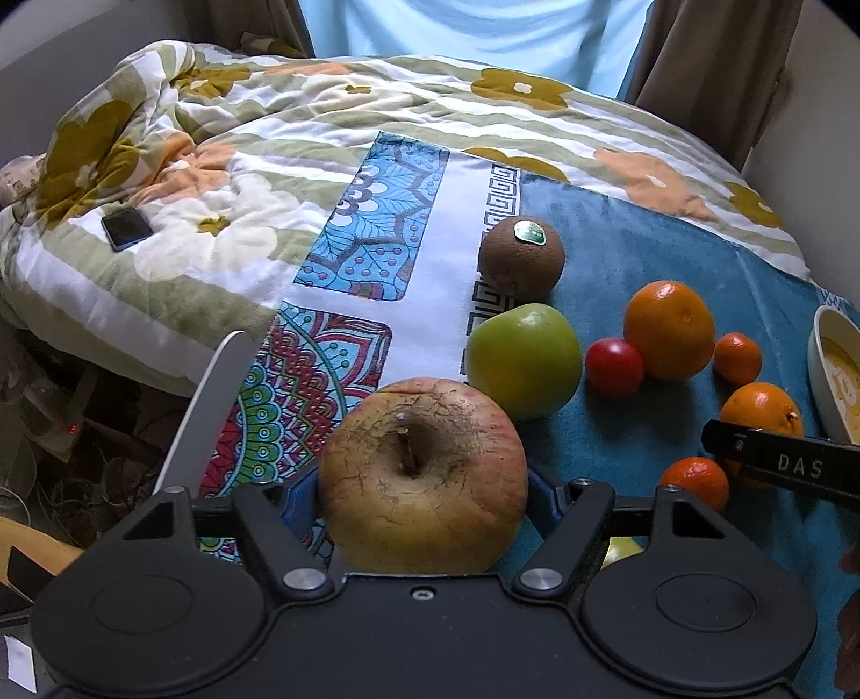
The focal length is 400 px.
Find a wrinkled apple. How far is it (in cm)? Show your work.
Pixel: (422, 475)
Edge pixels: (319, 474), (527, 477)
Span in pixels = √((527 - 319)² + (477 - 474)²) = 208 px
Physical span ≈ 6.2 cm
Distance = focal length · physical span / span in pixels = 400 · 6.2 / 208 = 11.9 cm
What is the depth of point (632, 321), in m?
0.198
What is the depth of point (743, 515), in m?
0.169
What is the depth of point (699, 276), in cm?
26.8
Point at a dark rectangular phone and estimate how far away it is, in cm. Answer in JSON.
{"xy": [127, 229], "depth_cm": 52.0}
